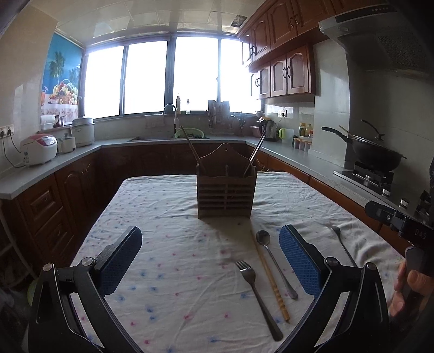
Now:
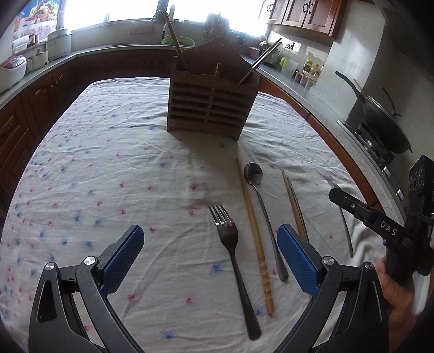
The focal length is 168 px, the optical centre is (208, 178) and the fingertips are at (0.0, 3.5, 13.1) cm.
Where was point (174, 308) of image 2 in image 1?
[216, 321]
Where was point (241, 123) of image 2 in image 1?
[250, 205]
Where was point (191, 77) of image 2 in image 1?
[210, 179]
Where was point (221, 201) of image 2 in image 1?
[242, 258]
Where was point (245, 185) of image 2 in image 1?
[258, 246]
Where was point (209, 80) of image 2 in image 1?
[223, 179]
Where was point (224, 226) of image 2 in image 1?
[245, 270]
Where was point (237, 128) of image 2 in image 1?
[248, 209]
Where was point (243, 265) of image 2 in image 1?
[262, 292]
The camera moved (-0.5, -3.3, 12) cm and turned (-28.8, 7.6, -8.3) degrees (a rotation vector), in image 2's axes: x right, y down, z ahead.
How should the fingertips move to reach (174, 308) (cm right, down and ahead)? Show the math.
In image 1: (216, 321)
Lens distortion: too large to triangulate
Depth ≈ 12.2 cm
Right of the camera ≈ -3.3 cm
Down from the camera ≈ 12.5 cm
Offset = (right, down, depth) - fingertips = (-3.3, 12.5, 12.2) - (0.0, 3.5, 13.1) = (-3.3, 9.0, -0.9) cm
Between the fingers? no
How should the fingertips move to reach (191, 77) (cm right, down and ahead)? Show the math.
In image 1: (210, 179)
Lens distortion: too large to triangulate
Depth ≈ 22.4 cm
Right of the camera ≈ -2.6 cm
Down from the camera ≈ -15.5 cm
Offset = (right, down, depth) - fingertips = (-2.6, -15.5, 22.4) - (0.0, 3.5, 13.1) = (-2.6, -19.0, 9.3) cm
Between the fingers? no
